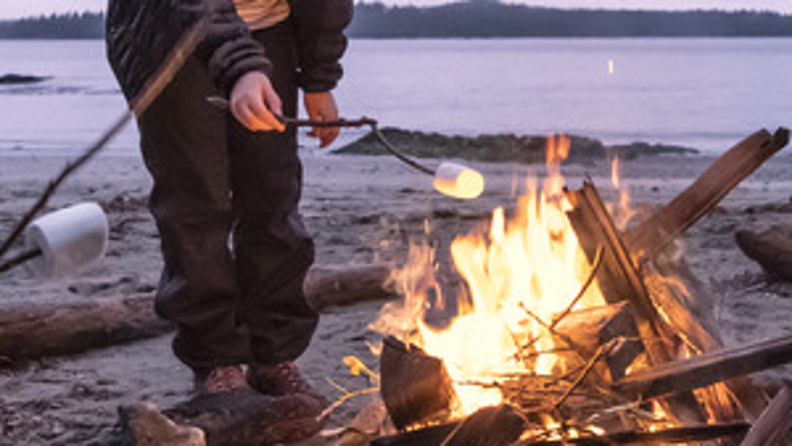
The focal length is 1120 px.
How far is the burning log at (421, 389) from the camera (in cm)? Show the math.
Edges: (403, 340), (403, 430)
Physical size ≈ 24.2 cm
Size in the image = 430 − 340 = 90 px
Distance from the camera = focal length × physical size / size in the image = 1120 × 24.2 / 90 = 301.2 cm
